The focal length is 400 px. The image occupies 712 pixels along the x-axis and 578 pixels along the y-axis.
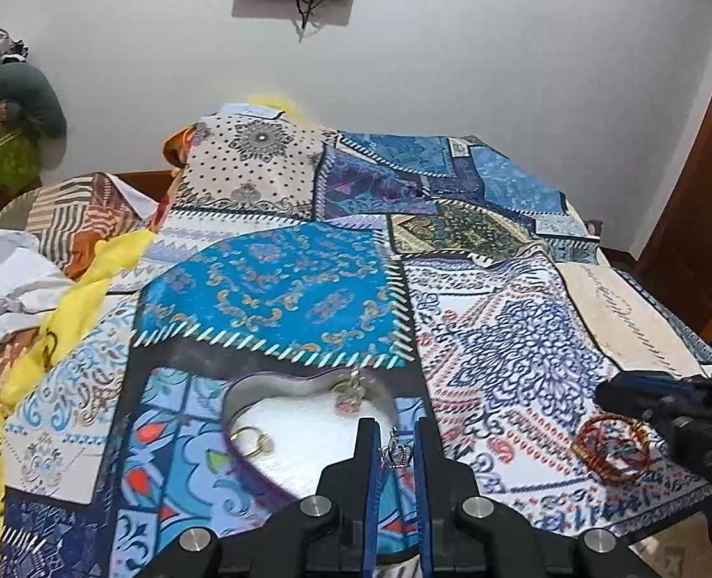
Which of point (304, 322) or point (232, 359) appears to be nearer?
point (232, 359)

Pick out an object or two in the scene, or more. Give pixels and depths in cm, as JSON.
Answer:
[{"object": "bedspread", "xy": [527, 335], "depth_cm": 27.1}]

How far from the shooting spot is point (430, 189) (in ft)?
2.406

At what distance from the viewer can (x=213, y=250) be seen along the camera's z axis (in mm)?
347

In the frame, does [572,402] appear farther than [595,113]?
No

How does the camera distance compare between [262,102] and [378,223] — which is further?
[262,102]

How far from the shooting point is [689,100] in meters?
1.400

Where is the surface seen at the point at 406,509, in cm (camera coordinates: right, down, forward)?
(2.6, 12.1, 19.2)

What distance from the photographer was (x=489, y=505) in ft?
0.231

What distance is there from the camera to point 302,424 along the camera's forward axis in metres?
0.215

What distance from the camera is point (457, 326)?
12.90 inches

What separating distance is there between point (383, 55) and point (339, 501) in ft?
5.034

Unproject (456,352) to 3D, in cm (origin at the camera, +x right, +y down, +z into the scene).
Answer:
(8.0, 5.0, 30.3)

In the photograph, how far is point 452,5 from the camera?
1.178 m

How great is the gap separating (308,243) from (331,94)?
3.830 ft

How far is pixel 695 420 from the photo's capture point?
3.97 inches

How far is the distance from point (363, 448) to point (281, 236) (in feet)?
1.135

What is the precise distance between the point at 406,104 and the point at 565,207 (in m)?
0.894
